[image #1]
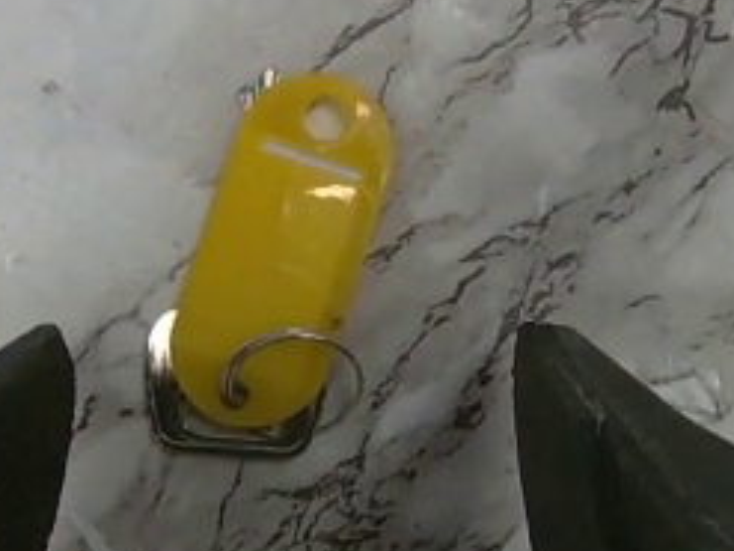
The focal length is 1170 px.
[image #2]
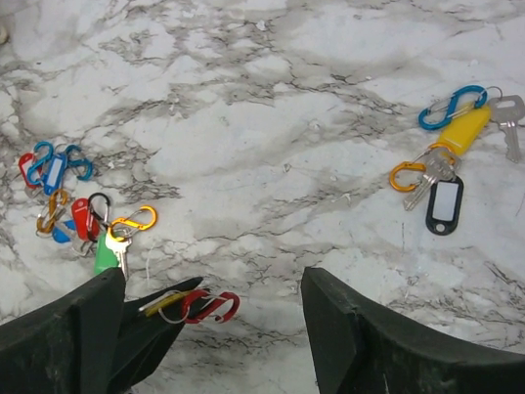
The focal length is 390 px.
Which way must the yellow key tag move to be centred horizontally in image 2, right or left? left
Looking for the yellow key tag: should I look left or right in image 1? left
